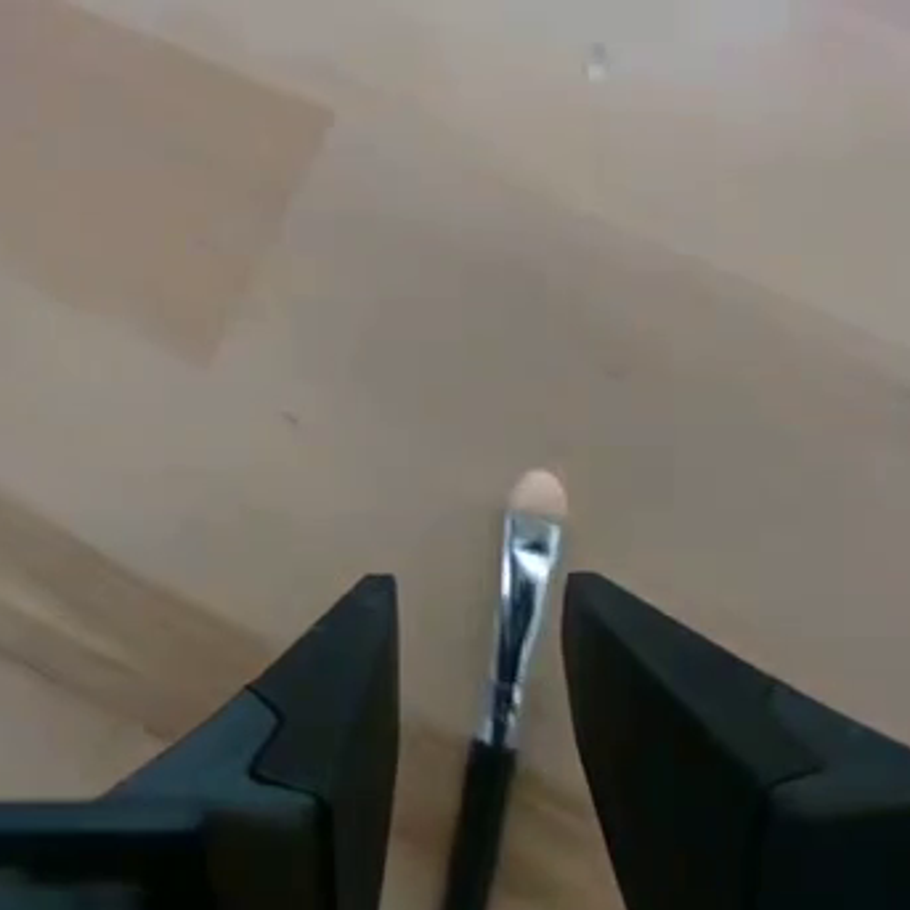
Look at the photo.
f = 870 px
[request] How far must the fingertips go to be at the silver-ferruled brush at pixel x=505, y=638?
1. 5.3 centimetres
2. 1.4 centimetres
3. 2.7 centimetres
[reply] 2
